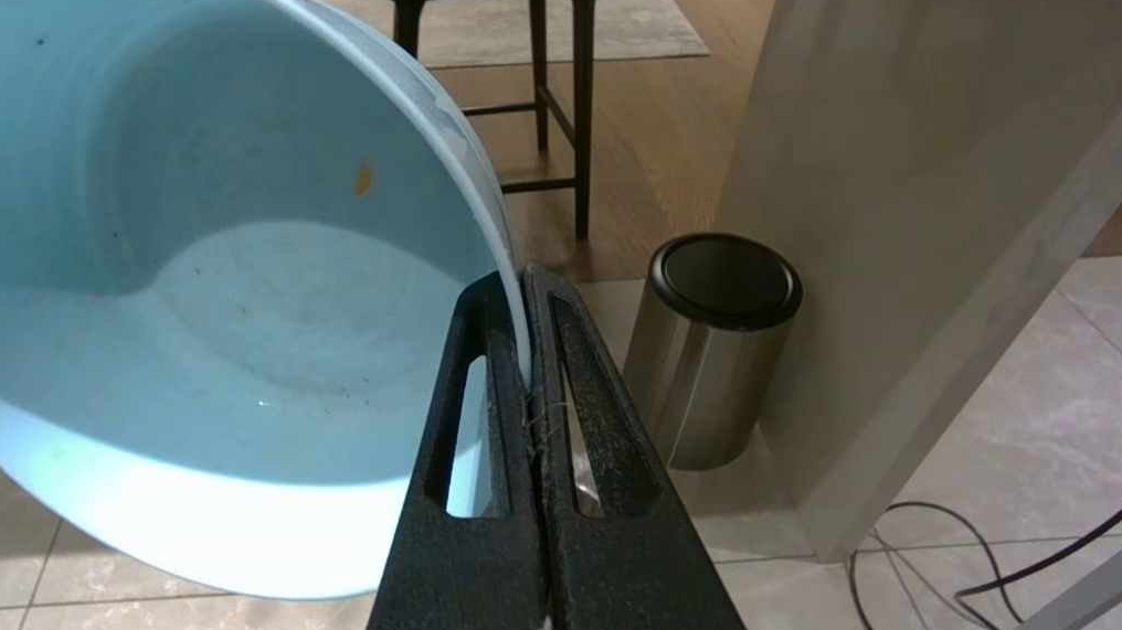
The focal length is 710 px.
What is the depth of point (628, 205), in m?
1.67
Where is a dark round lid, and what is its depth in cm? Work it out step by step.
Pixel: (724, 281)
Opposite edges: (653, 259), (799, 304)
Span in the image = sqrt((799 - 653)**2 + (304 - 259)**2) = 153 px
Physical span ~ 20.2 cm
Depth = focal length * physical span / span in the image = 710 * 20.2 / 153 = 93.7 cm
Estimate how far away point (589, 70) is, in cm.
133.6
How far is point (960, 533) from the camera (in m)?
1.04
